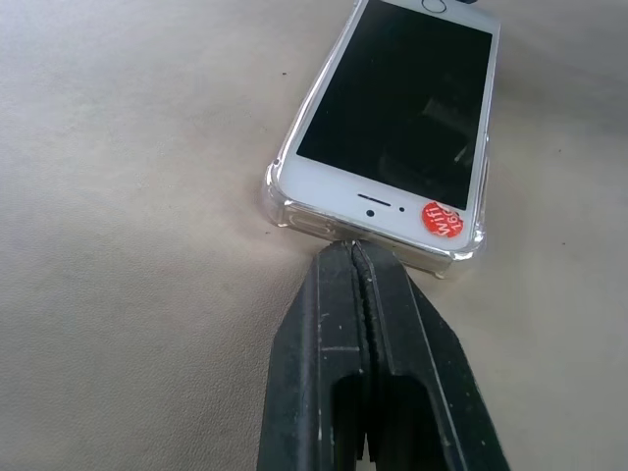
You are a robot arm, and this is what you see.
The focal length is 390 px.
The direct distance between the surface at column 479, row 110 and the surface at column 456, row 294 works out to 66 millimetres.
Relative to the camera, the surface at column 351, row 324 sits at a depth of 63 millimetres.
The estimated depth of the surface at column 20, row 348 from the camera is 85 millimetres.
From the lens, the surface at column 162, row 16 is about 146 millimetres away.
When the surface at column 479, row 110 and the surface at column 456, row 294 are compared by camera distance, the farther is the surface at column 479, row 110.
